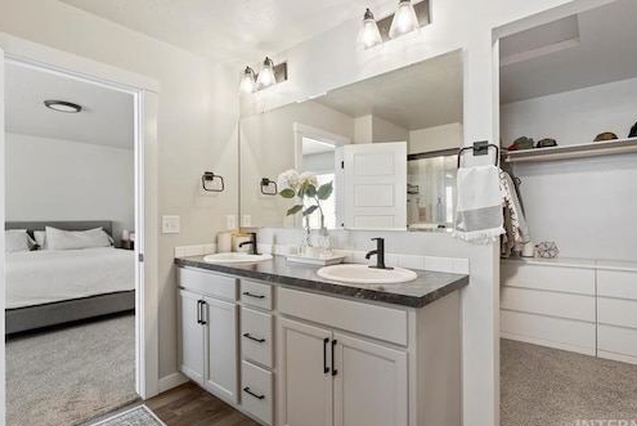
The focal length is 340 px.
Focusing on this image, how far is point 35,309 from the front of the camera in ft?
11.0

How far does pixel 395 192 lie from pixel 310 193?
60 cm

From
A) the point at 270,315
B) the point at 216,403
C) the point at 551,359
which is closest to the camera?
the point at 270,315

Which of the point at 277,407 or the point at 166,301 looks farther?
the point at 166,301

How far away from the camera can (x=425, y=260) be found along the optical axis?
1.75 meters

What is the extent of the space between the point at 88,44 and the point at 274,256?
5.64 feet

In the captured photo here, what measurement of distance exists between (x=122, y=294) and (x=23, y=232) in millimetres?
2266

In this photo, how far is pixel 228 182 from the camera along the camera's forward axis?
2.77m

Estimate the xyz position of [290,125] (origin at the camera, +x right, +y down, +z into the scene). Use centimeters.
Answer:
(-20, -62, 246)

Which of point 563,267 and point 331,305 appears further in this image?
point 563,267

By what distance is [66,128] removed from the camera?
16.3ft

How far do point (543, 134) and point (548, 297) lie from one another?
5.20ft

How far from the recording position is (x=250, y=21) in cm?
217

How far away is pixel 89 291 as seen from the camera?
12.3ft

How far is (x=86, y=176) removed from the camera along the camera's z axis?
5943 millimetres

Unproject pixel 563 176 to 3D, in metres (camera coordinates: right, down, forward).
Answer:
(2.32, -0.34, 3.25)

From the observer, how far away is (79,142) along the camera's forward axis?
5845mm

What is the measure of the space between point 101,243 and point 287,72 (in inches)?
181

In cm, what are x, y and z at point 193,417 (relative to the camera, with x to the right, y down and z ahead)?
(-73, 120, 200)

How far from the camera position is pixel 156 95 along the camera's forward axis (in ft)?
7.70

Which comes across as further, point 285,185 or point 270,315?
point 285,185

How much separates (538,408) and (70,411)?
2.80m

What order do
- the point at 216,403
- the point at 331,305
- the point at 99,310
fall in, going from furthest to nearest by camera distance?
the point at 99,310
the point at 216,403
the point at 331,305
